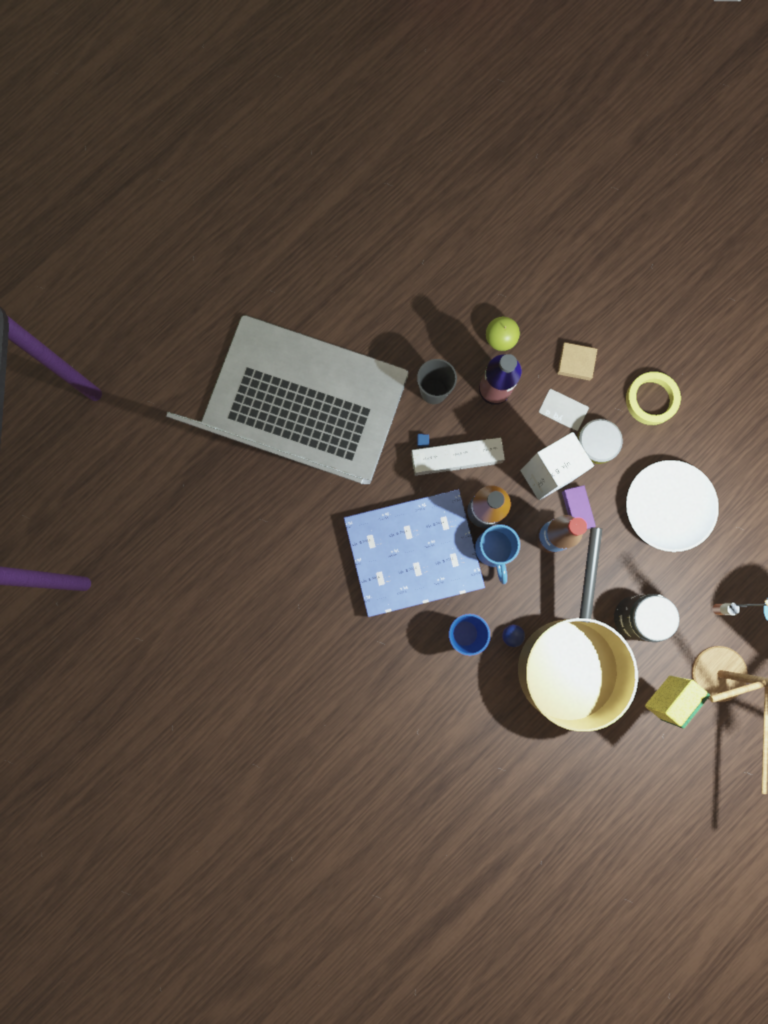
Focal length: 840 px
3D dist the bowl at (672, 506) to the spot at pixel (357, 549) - 0.63 metres
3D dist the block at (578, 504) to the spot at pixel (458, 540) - 0.25 metres
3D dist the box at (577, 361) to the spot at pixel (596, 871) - 0.98 metres
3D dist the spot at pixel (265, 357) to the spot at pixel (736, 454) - 0.96 metres
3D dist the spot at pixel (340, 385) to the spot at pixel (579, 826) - 0.97 metres
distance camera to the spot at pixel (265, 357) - 1.68 metres
